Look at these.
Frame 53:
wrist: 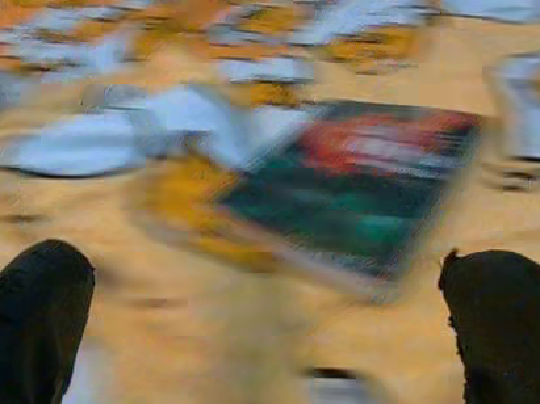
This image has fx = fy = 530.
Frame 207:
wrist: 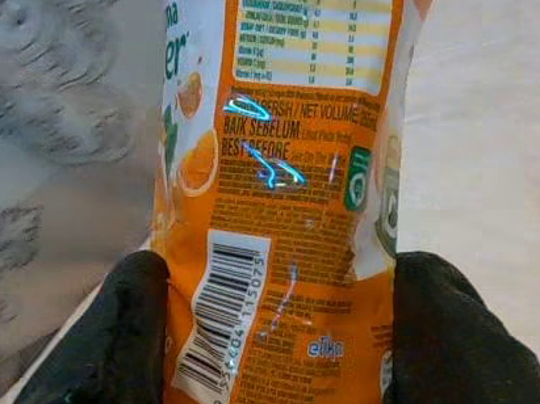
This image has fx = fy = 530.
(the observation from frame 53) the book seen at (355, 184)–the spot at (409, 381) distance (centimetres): 14.8
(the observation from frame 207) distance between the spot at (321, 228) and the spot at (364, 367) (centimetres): 2.3
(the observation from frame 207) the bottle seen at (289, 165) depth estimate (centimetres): 8.4
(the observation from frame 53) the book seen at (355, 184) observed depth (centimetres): 37.5
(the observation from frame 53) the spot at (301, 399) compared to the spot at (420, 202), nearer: spot at (301, 399)
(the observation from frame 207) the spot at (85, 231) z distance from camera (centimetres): 48.1
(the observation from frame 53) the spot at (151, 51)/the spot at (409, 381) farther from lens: spot at (151, 51)
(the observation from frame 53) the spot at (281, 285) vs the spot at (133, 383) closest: spot at (133, 383)
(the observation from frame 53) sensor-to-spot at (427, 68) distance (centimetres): 51.5
